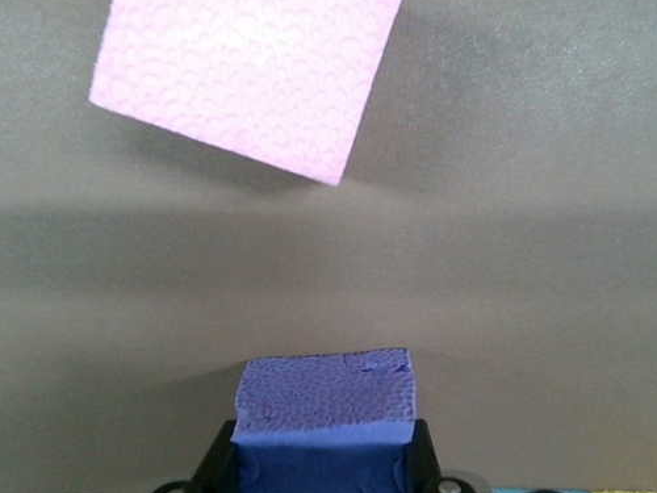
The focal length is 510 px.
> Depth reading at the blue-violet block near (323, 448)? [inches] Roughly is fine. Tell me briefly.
Estimated at 5 inches.
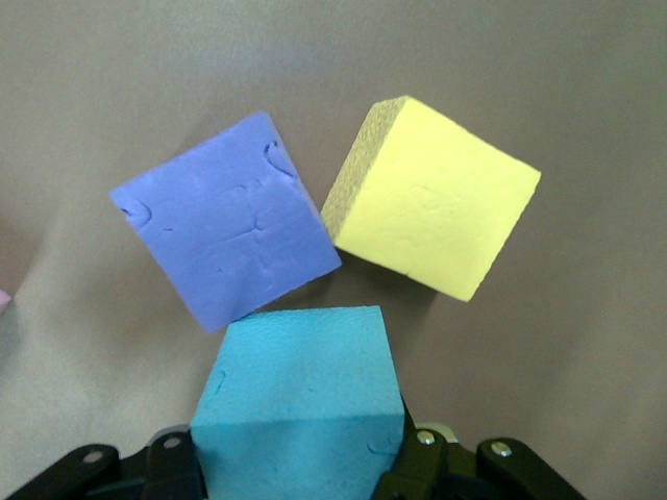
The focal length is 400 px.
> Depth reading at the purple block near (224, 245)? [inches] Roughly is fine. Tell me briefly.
Estimated at 6 inches.
